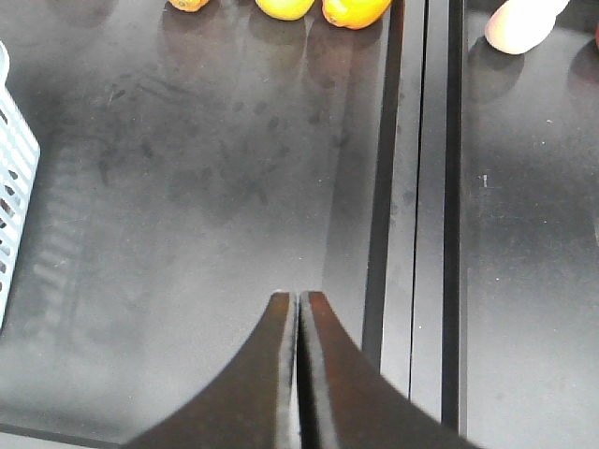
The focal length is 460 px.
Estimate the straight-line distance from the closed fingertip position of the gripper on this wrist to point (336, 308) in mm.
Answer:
351

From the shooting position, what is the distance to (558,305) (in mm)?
485

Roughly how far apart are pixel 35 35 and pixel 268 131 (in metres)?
0.307

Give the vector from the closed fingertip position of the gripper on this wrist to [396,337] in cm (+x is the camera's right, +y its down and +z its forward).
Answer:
(8.2, 7.8, 27.6)

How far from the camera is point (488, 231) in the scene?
20.14 inches

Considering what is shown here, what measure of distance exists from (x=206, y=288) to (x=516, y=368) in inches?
12.17

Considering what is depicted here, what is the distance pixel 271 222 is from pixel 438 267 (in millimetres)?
174

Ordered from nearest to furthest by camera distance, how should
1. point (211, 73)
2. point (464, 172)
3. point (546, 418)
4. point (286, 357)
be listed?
point (286, 357) < point (546, 418) < point (464, 172) < point (211, 73)

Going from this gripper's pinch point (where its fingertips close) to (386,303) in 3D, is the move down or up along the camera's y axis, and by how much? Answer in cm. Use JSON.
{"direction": "down", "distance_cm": 5.2}

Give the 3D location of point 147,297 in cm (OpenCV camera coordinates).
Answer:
(-14.6, 8.4, 44.5)

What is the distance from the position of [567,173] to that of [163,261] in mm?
472

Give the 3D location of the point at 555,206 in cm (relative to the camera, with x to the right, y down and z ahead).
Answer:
(29.1, -0.5, 53.5)

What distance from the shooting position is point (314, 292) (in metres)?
0.120

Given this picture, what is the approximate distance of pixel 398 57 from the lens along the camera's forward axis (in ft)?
1.746

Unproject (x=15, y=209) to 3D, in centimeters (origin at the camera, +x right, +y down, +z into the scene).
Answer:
(-25.8, -0.1, 42.4)

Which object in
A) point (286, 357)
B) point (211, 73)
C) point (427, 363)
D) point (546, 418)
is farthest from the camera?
point (211, 73)

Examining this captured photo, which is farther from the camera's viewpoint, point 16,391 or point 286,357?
point 16,391

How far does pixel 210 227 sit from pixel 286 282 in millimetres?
98

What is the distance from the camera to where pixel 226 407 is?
0.224 ft

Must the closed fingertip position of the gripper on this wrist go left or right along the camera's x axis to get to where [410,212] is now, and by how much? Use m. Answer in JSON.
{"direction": "right", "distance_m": 0.105}

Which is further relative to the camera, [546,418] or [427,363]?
[546,418]

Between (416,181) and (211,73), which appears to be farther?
(211,73)

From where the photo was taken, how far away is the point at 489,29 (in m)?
0.608

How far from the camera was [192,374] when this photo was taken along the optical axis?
1.385ft

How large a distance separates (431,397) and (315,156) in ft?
0.904

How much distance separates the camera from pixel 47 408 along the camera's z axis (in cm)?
39.7

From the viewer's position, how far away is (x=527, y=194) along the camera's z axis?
0.538 meters
